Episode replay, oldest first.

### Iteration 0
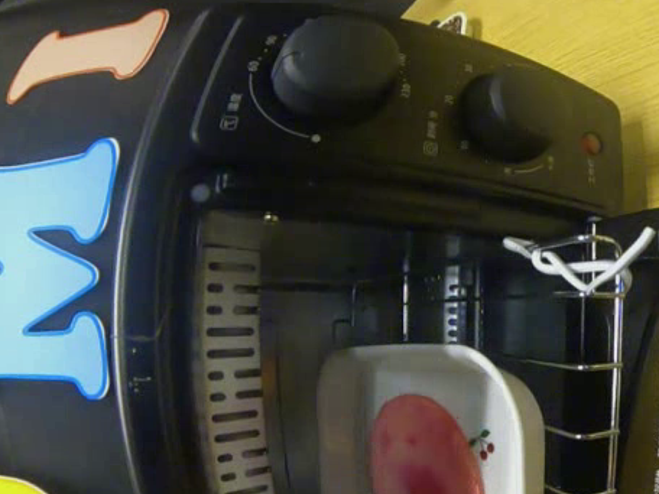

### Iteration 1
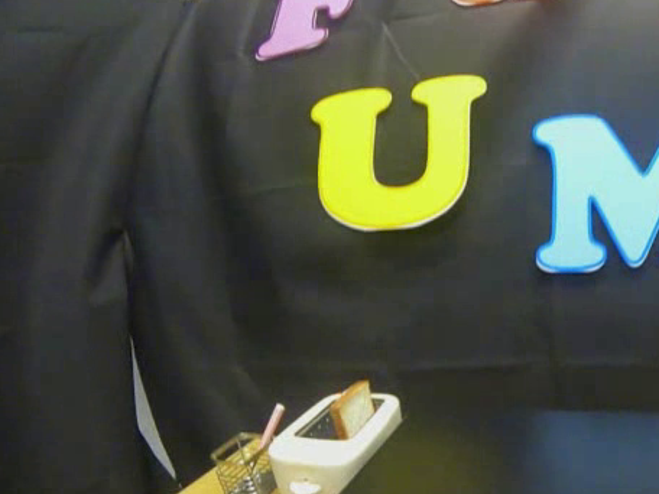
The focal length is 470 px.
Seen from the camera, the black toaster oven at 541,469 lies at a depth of thirty-three centimetres.
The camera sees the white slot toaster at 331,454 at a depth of forty-six centimetres.
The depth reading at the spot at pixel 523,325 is seventy-two centimetres.
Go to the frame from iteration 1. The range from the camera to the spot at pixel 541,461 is thirty-four centimetres.
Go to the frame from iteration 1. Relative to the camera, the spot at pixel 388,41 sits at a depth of ninety-five centimetres.
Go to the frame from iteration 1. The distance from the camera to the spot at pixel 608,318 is sixty-six centimetres.
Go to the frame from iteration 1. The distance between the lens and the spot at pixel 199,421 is one hundred two centimetres.
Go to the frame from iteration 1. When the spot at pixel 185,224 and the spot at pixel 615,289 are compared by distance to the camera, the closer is the spot at pixel 615,289.
